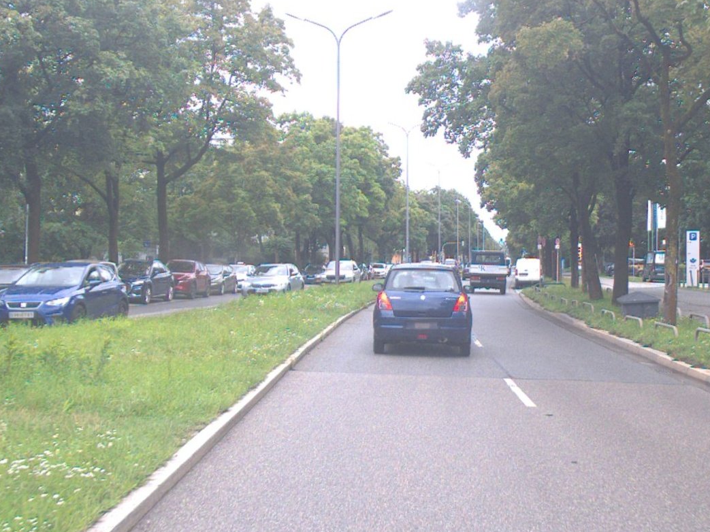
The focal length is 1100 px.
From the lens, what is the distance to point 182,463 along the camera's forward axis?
8.09 m

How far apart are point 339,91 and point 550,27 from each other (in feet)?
59.8

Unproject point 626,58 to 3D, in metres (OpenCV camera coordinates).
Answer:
(6.64, -4.84, 26.47)

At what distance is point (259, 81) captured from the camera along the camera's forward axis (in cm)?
5343

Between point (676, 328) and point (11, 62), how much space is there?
23.9 meters

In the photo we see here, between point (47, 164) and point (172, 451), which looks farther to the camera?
point (47, 164)

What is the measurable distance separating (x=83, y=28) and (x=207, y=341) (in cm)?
2218

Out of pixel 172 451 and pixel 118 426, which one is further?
pixel 118 426

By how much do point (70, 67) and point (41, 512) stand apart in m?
37.6

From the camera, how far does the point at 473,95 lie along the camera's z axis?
41010mm

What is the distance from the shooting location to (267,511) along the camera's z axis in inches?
273

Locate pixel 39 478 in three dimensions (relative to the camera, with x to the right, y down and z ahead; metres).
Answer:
(-1.80, 1.16, 6.44)

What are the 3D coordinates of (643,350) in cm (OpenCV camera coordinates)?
(551, 154, 2070)

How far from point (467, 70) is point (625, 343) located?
18.3 m

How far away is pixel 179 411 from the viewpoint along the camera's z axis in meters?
10.1

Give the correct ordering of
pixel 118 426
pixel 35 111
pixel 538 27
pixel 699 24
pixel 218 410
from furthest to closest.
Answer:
pixel 35 111 > pixel 538 27 > pixel 699 24 > pixel 218 410 > pixel 118 426

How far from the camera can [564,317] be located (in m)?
31.6

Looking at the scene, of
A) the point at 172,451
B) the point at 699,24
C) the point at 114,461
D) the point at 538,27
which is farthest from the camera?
the point at 538,27

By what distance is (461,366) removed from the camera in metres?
17.3

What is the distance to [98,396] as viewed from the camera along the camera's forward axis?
10.4 m

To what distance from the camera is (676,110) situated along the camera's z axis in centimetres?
2695

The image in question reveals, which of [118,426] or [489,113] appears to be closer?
[118,426]

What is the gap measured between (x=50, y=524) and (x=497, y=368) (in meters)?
12.0
